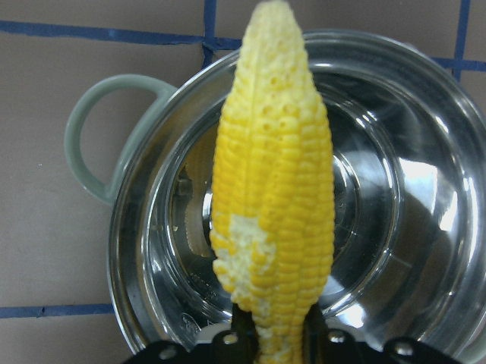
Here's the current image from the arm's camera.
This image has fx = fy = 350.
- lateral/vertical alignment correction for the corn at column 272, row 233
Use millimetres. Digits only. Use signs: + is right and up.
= -3, 45
